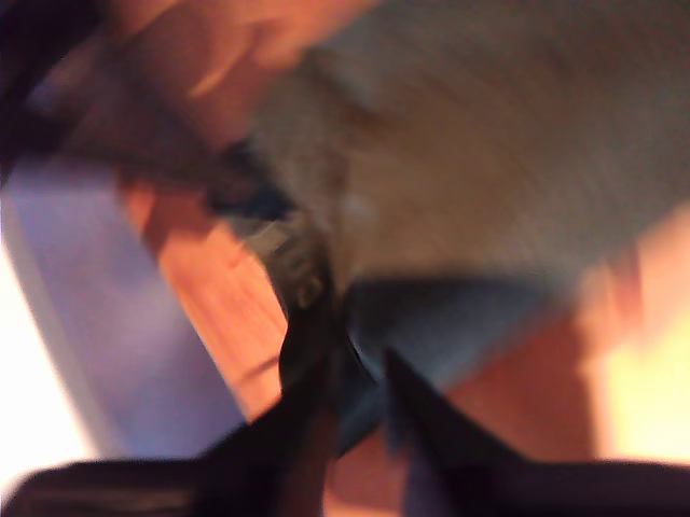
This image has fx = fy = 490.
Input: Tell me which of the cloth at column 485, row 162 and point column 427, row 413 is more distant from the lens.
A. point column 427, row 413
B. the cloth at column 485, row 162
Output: B.
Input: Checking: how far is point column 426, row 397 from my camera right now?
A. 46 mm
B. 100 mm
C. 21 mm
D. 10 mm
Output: B.
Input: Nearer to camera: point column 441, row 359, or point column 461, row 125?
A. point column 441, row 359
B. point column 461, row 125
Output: A.
